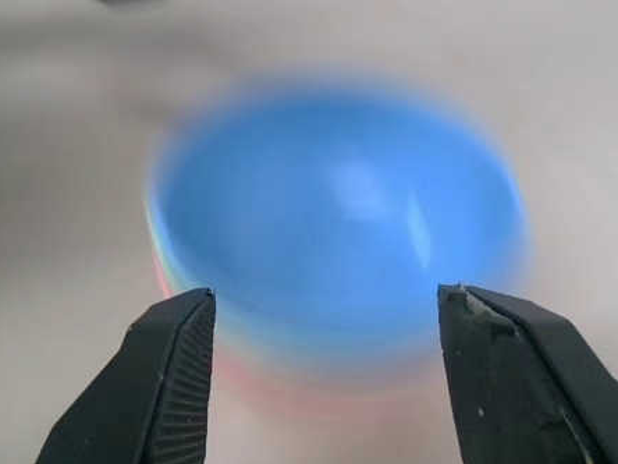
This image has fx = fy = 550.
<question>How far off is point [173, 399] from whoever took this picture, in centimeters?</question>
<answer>Roughly 7 centimeters</answer>
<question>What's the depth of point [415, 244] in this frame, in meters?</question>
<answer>Roughly 0.26 meters</answer>
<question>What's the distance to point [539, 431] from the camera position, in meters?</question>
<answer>Roughly 0.06 meters</answer>
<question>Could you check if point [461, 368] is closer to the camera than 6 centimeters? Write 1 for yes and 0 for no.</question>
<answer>0</answer>
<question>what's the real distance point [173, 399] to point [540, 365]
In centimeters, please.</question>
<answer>Roughly 5 centimeters</answer>
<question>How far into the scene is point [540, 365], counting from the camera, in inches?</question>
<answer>Roughly 3 inches</answer>
